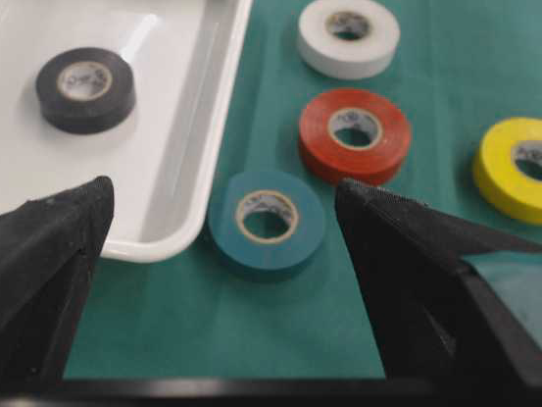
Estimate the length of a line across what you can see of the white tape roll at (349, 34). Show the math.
Physical span ~ 7.5 cm
Opposite edges: (298, 36), (399, 36)
Span in the image = 399 - 298 = 101 px
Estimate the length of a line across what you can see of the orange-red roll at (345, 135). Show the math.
Physical span ~ 7.3 cm
Opposite edges: (300, 135), (410, 137)
Span in the image = sqrt((410 - 300)**2 + (137 - 135)**2) = 110 px
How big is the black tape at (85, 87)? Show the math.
Physical span ~ 6.4 cm
Opposite edges: (38, 96), (133, 84)
Span in the image = sqrt((133 - 38)**2 + (96 - 84)**2) = 96 px
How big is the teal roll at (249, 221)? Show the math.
Physical span ~ 6.8 cm
Opposite edges: (209, 225), (323, 216)
Span in the image = sqrt((323 - 209)**2 + (225 - 216)**2) = 114 px
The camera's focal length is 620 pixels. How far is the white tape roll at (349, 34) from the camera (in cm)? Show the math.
Distance = focal length * physical span / span in the image = 620 * 7.5 / 101 = 46.0 cm
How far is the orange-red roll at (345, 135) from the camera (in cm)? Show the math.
Distance = focal length * physical span / span in the image = 620 * 7.3 / 110 = 41.1 cm
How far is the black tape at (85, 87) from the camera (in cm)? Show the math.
Distance = focal length * physical span / span in the image = 620 * 6.4 / 96 = 41.3 cm
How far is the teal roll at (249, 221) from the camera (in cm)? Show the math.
Distance = focal length * physical span / span in the image = 620 * 6.8 / 114 = 37.0 cm
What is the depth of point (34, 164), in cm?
41.0
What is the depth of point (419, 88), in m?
0.459
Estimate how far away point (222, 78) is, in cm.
40.5
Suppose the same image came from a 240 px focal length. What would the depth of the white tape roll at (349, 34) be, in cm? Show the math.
Distance = focal length * physical span / span in the image = 240 * 7.5 / 101 = 17.8 cm
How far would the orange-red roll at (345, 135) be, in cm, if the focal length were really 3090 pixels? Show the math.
Distance = focal length * physical span / span in the image = 3090 * 7.3 / 110 = 205.1 cm
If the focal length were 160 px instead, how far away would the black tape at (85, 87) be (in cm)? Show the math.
Distance = focal length * physical span / span in the image = 160 * 6.4 / 96 = 10.7 cm
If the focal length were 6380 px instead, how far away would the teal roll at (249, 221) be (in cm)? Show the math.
Distance = focal length * physical span / span in the image = 6380 * 6.8 / 114 = 380.6 cm
